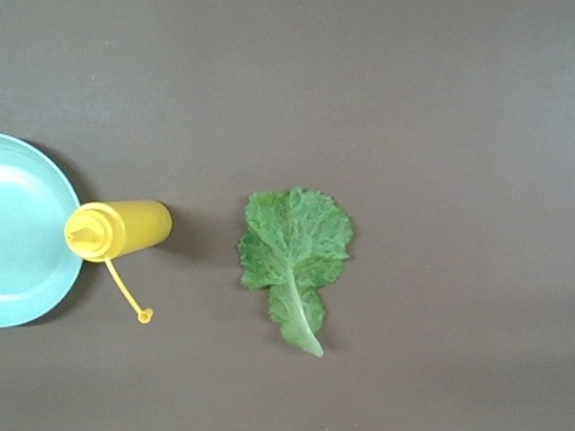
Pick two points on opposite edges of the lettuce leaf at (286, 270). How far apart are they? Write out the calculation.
Actual size ≈ 13.9 cm
Opposite edges: (273, 320), (309, 191)
Size in pixels = √((309 − 273)² + (320 − 191)²) = 134 px
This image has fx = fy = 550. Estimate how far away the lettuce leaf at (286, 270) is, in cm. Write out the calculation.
Depth = focal length × actual size ÷ size in pixels = 550 × 13.9 ÷ 134 = 57.1 cm
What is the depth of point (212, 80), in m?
0.55
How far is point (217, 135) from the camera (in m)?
0.56
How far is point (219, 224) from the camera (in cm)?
57.5
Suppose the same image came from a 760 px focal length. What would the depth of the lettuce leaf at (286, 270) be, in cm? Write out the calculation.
Depth = focal length × actual size ÷ size in pixels = 760 × 13.9 ÷ 134 = 78.8 cm
